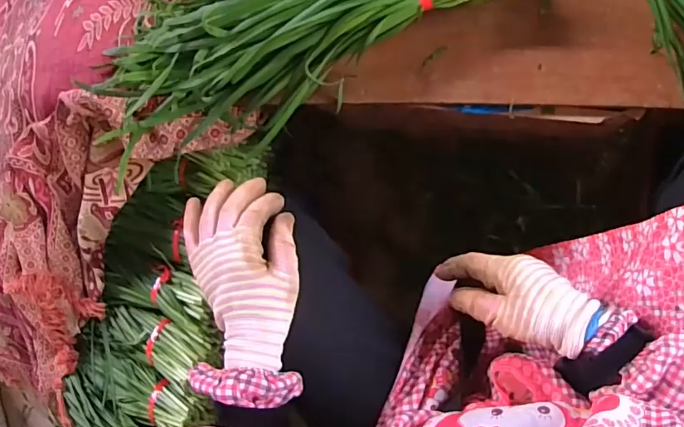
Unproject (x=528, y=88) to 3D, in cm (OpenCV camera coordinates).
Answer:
(20.2, -13.8, 52.0)

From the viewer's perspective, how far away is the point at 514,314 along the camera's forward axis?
0.399m

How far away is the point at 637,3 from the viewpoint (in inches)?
18.35

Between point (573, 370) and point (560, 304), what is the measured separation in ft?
0.204

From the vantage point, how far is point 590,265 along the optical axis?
579mm

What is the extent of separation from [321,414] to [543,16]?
51.3 centimetres

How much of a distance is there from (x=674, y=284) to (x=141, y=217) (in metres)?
0.783

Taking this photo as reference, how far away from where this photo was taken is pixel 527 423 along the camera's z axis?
318mm

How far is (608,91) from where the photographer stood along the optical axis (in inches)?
19.26

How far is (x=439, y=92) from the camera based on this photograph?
54.9 cm

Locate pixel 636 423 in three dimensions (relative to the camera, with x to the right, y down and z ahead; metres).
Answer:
(0.182, 0.147, 0.275)

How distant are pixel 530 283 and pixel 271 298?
0.708 feet

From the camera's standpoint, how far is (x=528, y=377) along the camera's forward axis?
1.317ft

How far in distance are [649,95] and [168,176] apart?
2.311 feet

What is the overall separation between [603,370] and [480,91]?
32.4 cm

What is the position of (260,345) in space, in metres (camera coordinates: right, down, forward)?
(-0.074, 0.111, 0.421)

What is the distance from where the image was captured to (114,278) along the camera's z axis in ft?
2.728

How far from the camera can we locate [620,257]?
1.662ft
